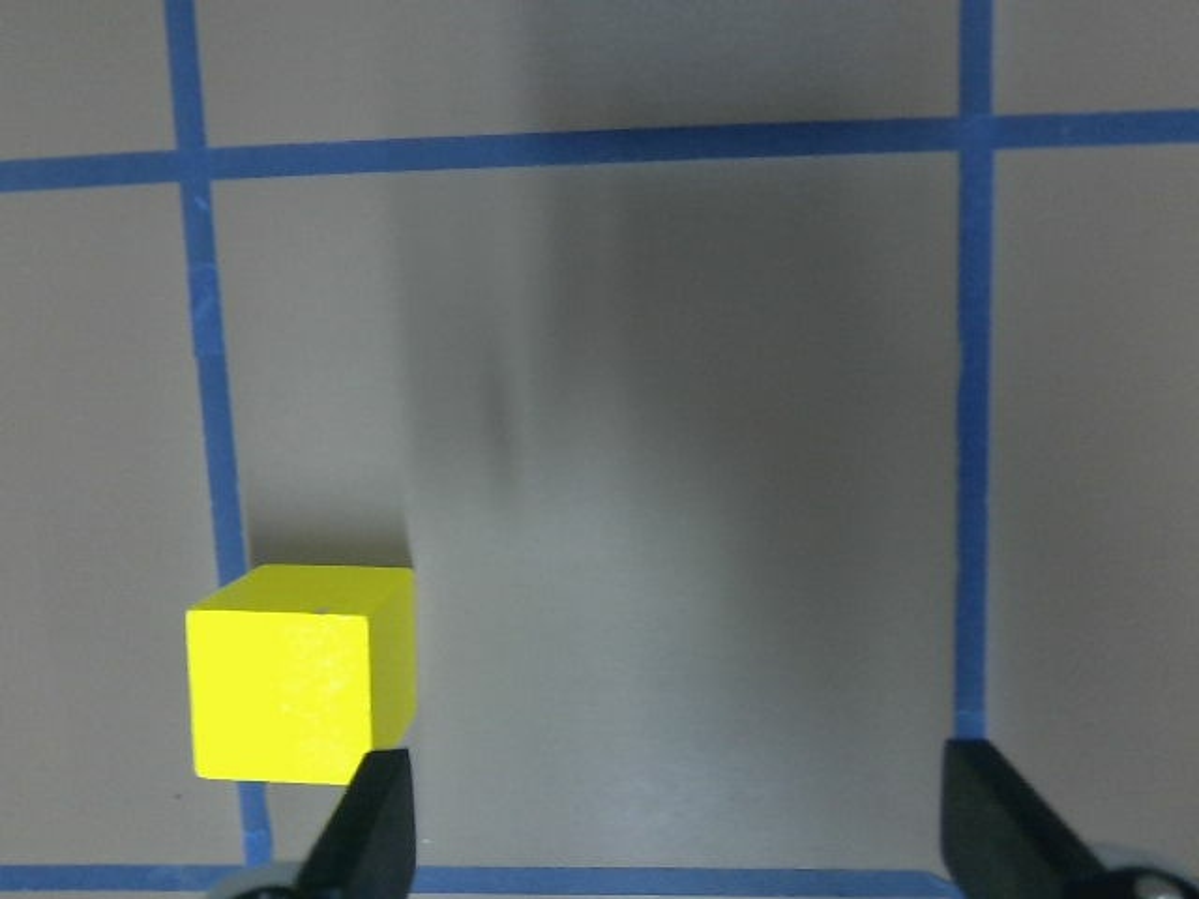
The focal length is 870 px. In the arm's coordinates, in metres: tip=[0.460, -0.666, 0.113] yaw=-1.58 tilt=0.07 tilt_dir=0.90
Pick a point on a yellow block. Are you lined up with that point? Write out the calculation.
Yellow block: pixel (302, 650)
Going straight down, the gripper lands at: (666, 602)
Gap right in the image ~ -0.100 m
Gap up in the image ~ 0.000 m
Image right, in the arm's axes = (cos(yaw), sin(yaw)) = (cos(-1.58), sin(-1.58)) = (-0.009, -1.000)
Image up, in the arm's axes = (-sin(yaw), cos(yaw)) = (1.000, -0.009)
Move = gap right * image right + gap up * image up = -0.100 * (-0.009, -1.000) + 0.000 * (1.000, -0.009) = (0.001, 0.100) m
Goal = tip + move = (0.460, -0.666) + (0.001, 0.100) = (0.461, -0.566) m
Length of the move = sqrt(0.001**2 + 0.100**2) = 0.100 m
Lined up (within 0.02 m)? 0.100 >= 0.02, so no
